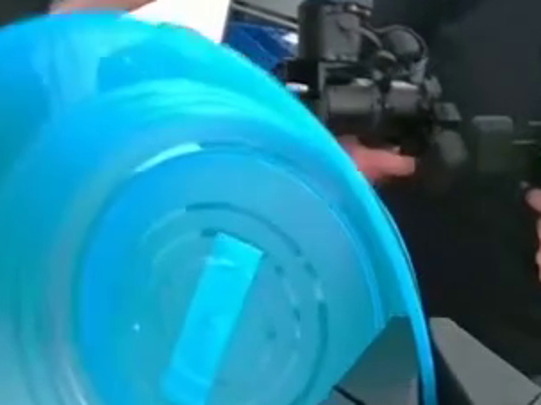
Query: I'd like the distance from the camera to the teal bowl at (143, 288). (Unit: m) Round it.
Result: The teal bowl at (143, 288) appears at a camera distance of 0.15 metres.
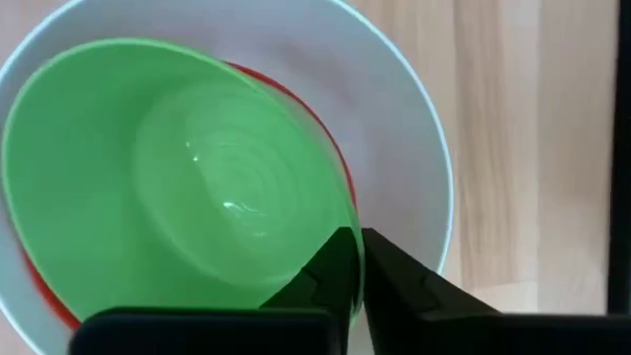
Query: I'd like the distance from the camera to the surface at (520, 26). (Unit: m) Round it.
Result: The surface at (520, 26) appears at a camera distance of 0.18 metres.
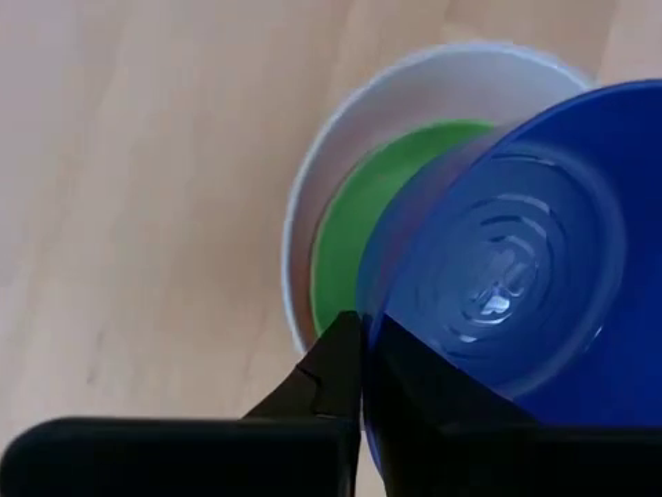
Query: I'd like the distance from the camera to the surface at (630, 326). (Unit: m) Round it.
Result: The surface at (630, 326) appears at a camera distance of 0.14 metres.
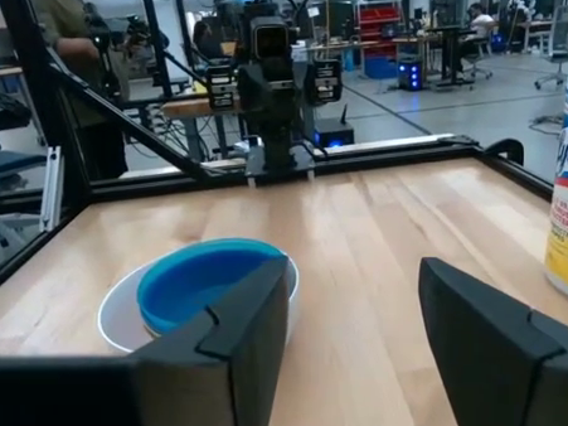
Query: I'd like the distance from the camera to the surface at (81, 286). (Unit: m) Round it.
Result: The surface at (81, 286) appears at a camera distance of 0.49 metres.
